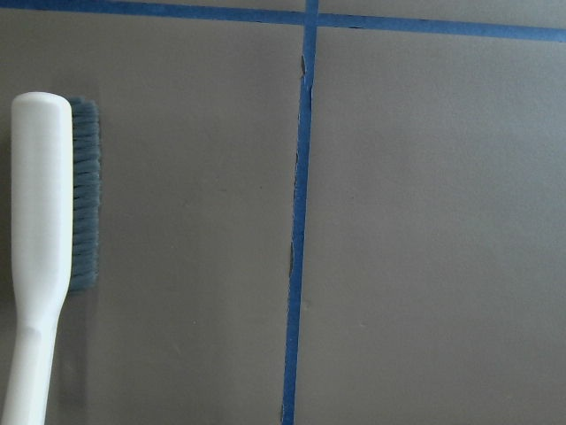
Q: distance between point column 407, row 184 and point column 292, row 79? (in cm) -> Around 12.5 cm, point to point.
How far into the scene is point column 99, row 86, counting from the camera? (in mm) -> Its depth is about 324 mm.
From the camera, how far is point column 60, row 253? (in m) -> It's about 0.277 m away.
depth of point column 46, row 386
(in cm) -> That's 27.6 cm.
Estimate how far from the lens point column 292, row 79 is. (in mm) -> Roughly 325 mm from the viewpoint.
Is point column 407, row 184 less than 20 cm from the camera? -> no
